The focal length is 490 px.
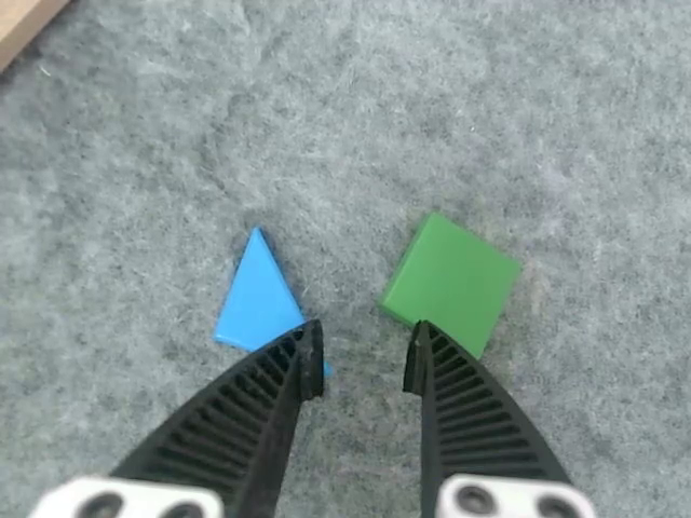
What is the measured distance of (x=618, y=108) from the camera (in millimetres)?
195

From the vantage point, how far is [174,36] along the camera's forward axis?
153mm

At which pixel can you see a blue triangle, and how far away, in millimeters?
(259,302), 140 millimeters

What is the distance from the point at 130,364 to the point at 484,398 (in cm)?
9.5

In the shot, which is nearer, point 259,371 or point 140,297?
point 259,371

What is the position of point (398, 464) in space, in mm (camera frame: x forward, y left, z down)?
(150, -14, 63)

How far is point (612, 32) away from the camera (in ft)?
0.662

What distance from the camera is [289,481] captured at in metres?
0.141

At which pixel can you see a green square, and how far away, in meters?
(450, 282), 0.153 meters

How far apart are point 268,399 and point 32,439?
0.073 metres

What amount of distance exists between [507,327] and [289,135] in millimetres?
97

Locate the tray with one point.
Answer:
(21,21)

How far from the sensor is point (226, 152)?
15.2 cm

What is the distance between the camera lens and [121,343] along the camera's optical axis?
0.445 ft

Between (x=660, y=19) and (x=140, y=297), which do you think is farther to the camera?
(x=660, y=19)

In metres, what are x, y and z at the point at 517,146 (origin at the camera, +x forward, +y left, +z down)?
(0.180, -0.060, -0.042)

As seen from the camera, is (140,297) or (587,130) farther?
(587,130)

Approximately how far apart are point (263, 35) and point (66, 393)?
12.3 cm

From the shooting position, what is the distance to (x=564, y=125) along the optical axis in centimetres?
18.7

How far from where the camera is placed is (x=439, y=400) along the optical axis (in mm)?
102
